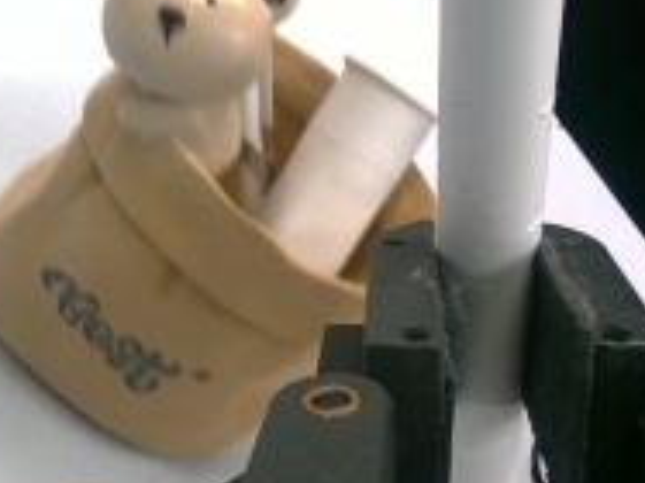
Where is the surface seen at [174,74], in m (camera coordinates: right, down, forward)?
(-0.024, -0.027, 0.127)

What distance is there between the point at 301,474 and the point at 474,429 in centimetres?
4.5

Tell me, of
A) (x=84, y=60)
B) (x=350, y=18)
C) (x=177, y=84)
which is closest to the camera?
(x=177, y=84)

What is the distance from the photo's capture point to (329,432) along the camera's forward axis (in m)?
0.066

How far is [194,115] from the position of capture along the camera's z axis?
0.445 feet

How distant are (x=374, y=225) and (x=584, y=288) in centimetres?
10.5

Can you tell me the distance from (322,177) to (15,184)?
0.070 meters

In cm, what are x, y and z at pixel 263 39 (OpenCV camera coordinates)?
(-1.0, -3.5, 13.3)

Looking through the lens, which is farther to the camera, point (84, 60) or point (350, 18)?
point (350, 18)

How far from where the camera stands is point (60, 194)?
154 millimetres

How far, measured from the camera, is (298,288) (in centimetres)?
14.1

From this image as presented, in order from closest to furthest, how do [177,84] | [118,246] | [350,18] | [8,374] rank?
1. [177,84]
2. [118,246]
3. [8,374]
4. [350,18]

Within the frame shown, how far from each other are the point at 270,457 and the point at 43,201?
0.110 m

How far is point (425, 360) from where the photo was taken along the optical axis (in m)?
0.076

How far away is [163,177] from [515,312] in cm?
7.2

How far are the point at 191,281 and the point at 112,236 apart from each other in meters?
0.018

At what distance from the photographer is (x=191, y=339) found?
0.502 feet

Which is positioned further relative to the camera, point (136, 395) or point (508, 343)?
point (136, 395)

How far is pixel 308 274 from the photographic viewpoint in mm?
139

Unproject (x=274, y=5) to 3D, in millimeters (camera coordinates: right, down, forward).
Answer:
(-8, -41, 135)

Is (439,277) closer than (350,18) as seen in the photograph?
Yes

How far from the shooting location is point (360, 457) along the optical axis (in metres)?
0.062

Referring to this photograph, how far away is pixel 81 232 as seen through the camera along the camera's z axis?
0.152 metres
